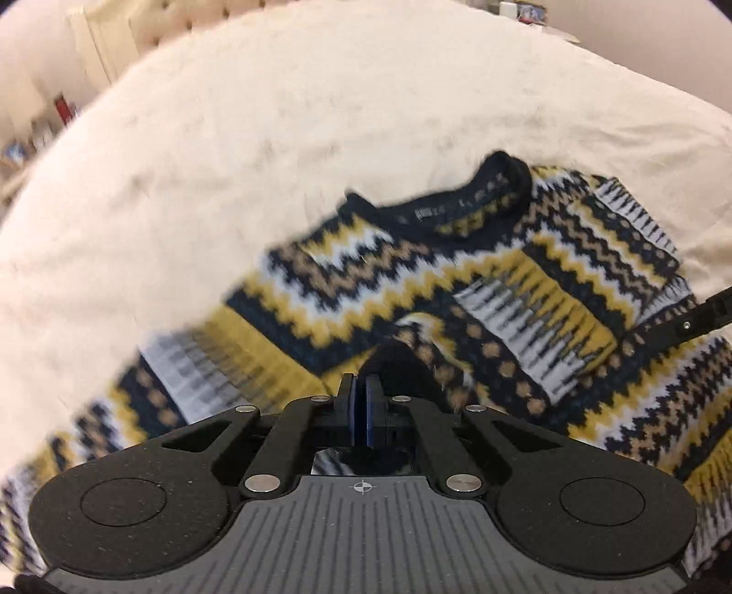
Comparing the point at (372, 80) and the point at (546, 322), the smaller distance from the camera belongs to the point at (546, 322).
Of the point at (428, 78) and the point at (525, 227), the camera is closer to the point at (525, 227).
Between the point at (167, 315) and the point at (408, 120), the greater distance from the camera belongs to the point at (408, 120).
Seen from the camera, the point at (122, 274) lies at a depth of 27.9 cm.
